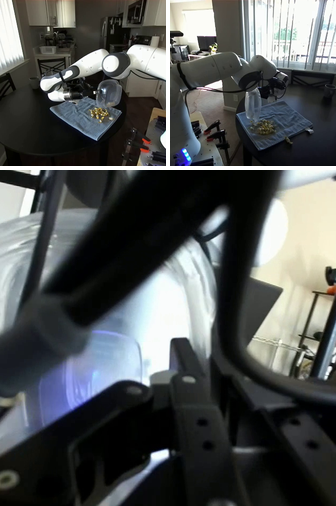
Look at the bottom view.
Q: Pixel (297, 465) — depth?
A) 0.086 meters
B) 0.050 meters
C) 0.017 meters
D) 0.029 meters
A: A
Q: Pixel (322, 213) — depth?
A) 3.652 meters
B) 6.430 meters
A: A
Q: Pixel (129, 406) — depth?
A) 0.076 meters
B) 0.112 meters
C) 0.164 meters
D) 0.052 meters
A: B
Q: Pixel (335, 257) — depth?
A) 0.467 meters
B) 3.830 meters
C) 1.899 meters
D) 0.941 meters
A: B
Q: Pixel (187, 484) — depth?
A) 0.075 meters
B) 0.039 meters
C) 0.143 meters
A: A
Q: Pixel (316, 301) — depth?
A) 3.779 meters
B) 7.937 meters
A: A
